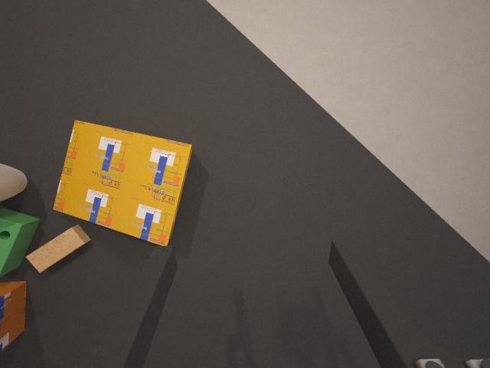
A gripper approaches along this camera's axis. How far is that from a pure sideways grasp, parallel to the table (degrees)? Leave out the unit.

77

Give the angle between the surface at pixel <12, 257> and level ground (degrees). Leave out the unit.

90

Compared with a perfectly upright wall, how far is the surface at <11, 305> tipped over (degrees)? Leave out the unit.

0

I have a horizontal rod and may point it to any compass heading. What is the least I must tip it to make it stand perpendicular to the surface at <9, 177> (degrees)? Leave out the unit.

8

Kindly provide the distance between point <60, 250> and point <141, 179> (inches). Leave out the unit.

5.1

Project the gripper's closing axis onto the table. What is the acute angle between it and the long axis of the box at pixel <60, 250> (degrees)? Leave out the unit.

32

